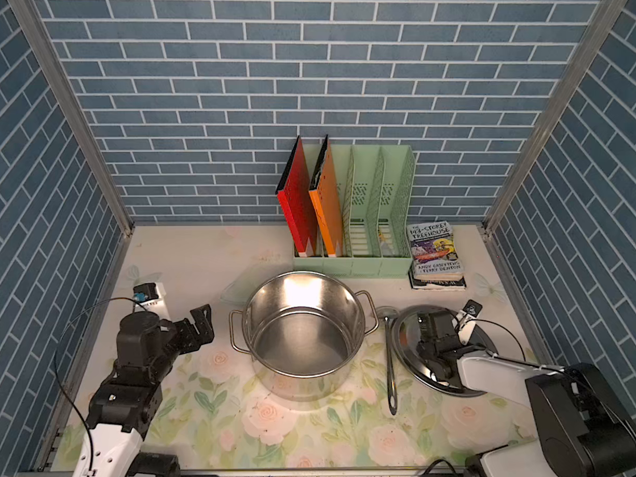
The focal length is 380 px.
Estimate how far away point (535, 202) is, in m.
1.063
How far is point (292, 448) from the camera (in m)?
0.811
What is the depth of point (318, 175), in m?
0.919
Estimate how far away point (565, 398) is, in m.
0.468
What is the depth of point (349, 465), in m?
0.792
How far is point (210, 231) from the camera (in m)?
1.218
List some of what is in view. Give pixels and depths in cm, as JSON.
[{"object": "treehouse paperback book", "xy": [435, 258], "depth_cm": 108.7}, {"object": "dark book underneath", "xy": [460, 282], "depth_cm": 106.7}, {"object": "red file folder", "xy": [293, 190], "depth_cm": 90.2}, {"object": "orange file folder", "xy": [322, 188], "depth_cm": 90.5}]
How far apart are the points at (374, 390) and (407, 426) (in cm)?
10.0
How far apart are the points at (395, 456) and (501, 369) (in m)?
0.353
